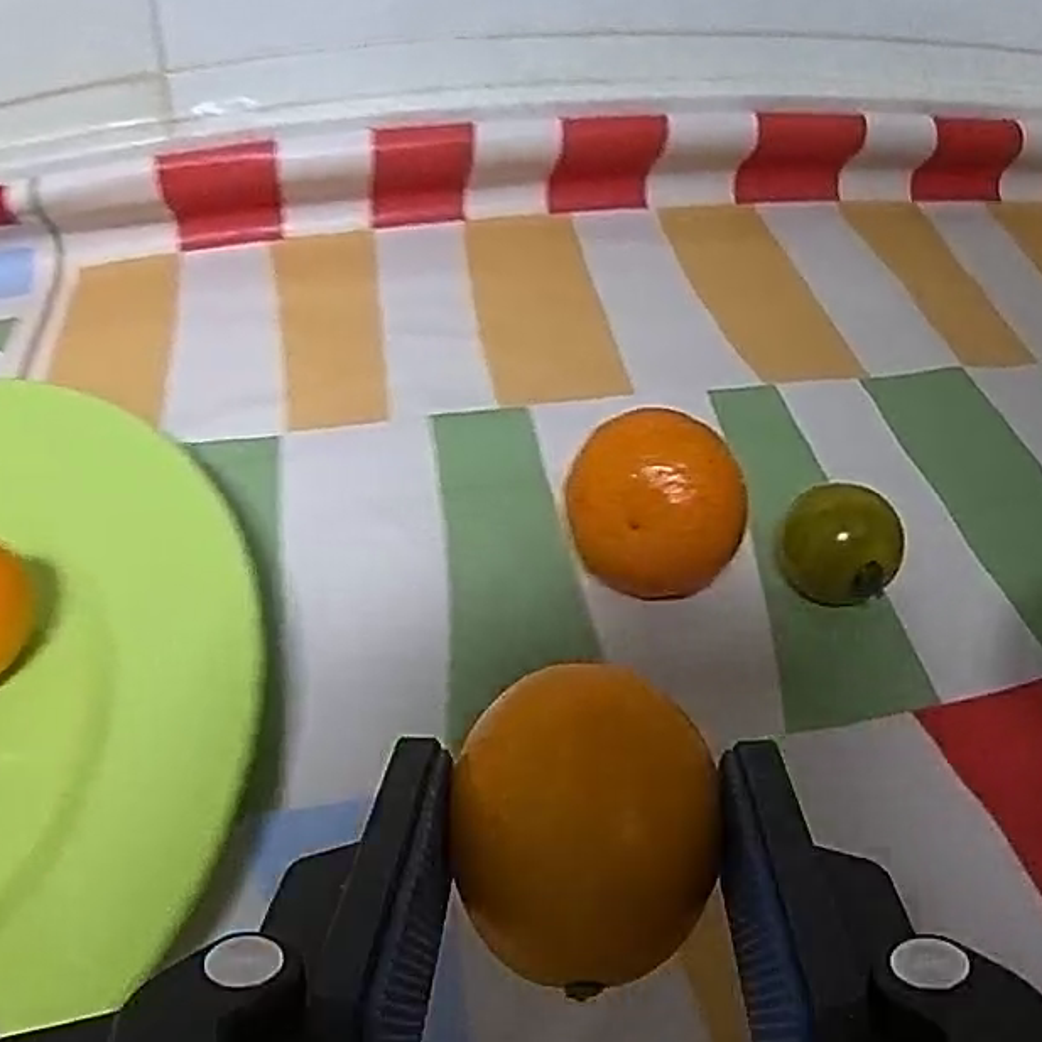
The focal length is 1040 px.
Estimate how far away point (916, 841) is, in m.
0.191
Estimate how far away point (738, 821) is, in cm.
10.6
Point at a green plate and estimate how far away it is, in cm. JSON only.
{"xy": [122, 710], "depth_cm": 19.2}
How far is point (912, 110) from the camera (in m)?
0.367
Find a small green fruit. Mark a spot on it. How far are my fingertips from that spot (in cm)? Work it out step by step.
Where the fingertips would meet: pixel (582, 776), depth ≈ 13.1 cm
Small green fruit: pixel (841, 544), depth ≈ 22.3 cm
Forward = object depth - fingertip depth = 22.3 - 13.1 = 9.2 cm
Right of the fingertips ≈ 5.7 cm
Down from the fingertips ≈ -2.6 cm
Total distance = √(forward² + right² + down²) = √(9.2² + 5.7² + (-2.6)²) = 11.1 cm
